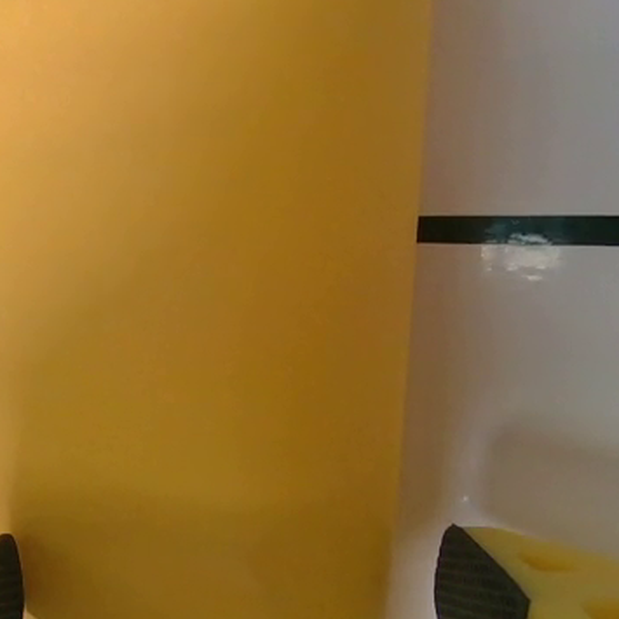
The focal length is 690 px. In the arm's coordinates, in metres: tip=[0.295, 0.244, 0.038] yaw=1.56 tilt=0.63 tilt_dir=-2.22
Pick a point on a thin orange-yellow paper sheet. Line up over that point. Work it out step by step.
Thin orange-yellow paper sheet: at (65, 152)
Where the gripper would land: (242, 555)
Offset right in the picture ≈ -0.017 m
Offset up in the picture ≈ 0.056 m
Picture right, in the arm's axes = (cos(yaw), sin(yaw)) = (cos(1.56), sin(1.56)) = (0.011, 1.000)
Picture up, in the arm's axes = (-sin(yaw), cos(yaw)) = (-1.000, 0.011)
Move = offset right · picture right + offset up · picture up = -0.017 · (0.011, 1.000) + 0.056 · (-1.000, 0.011) = (-0.056, -0.016) m
New position = tip + move = (0.295, 0.244) + (-0.056, -0.016) = (0.239, 0.228) m
Length of the move = √((-0.056)² + (-0.016)²) = 0.058 m
Already lined up (within 0.02 m)? 0.058 ≥ 0.02, so no
